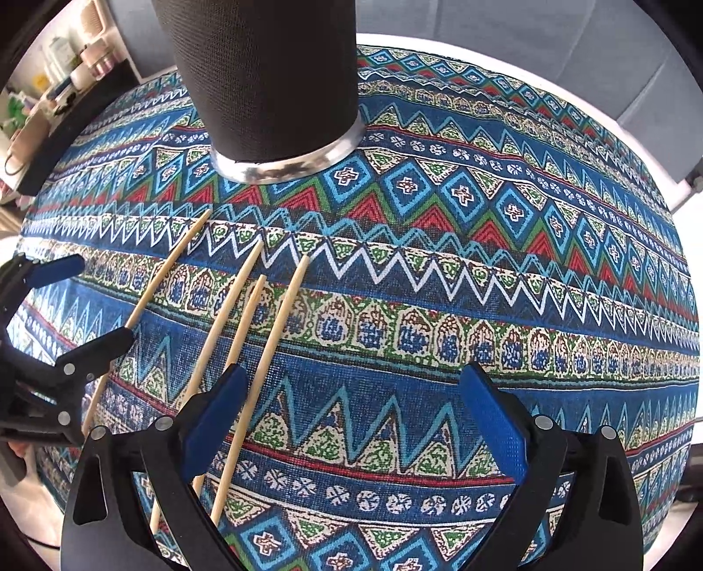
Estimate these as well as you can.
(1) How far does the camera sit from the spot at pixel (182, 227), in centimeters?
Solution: Approx. 14.4 cm
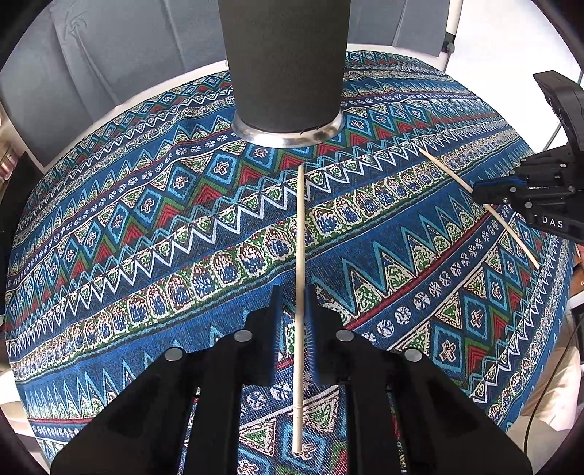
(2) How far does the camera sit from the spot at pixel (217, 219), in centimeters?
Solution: Approx. 15.5 cm
